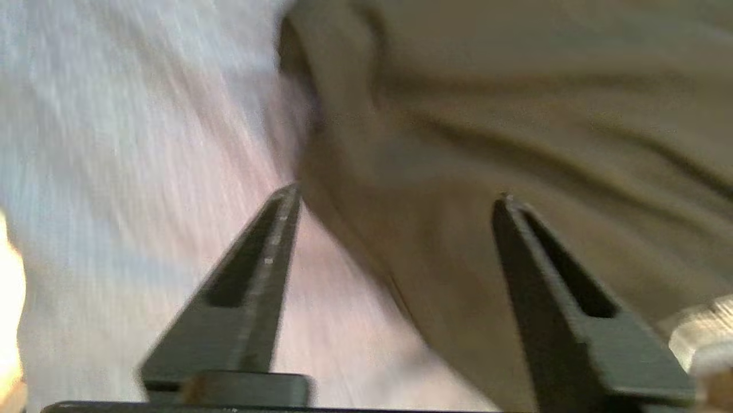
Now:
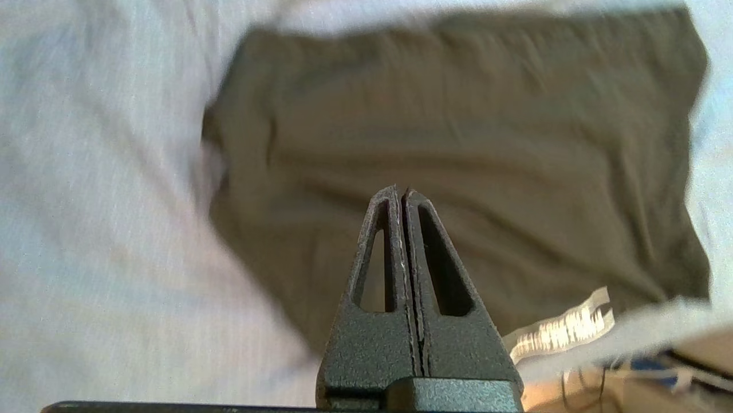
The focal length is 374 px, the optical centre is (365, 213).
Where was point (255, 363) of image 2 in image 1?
[363, 364]
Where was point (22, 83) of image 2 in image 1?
[35, 8]
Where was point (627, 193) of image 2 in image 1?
out of view
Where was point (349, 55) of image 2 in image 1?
out of view
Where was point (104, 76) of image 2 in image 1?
out of view
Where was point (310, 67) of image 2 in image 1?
out of view
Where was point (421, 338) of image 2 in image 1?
on the gripper
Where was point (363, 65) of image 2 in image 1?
out of view
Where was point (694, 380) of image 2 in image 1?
out of view
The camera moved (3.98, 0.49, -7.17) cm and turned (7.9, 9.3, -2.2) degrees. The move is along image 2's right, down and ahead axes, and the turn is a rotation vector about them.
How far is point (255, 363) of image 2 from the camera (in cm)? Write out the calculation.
Same point in image 1: (363, 364)
Lens distortion: small
Corrected for the turn = (363, 364) rotated by (-7.9, -9.3, 2.2) degrees = (292, 430)
Shift in y = 430 - 363 = 67 px
Pixels from centre = 430 - 213 = 217 px
Depth = (focal length × move down - pixels from centre × move ahead) / shift = (374 × 0.49 - 217 × (-7.17)) / 67 = (183.26 - (-1555.89)) / 67 = 1739.15 / 67 = 26.0 cm
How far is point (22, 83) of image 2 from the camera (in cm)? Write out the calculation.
Same point in image 1: (35, 8)
Lens distortion: small
Corrected for the turn = (35, 8) rotated by (-7.9, -9.3, 2.2) degrees = (-52, 28)
Shift in x = -52 - 22 = -74 px
Pixels from centre = -52 - 365 = -417 px
Depth = (focal length × move right - pixels from centre × move ahead) / shift = (374 × 3.98 - (-417) × (-7.17)) / (-74) = (1488.52 - 2989.89) / (-74) = -1501.37 / (-74) = 20.3 cm
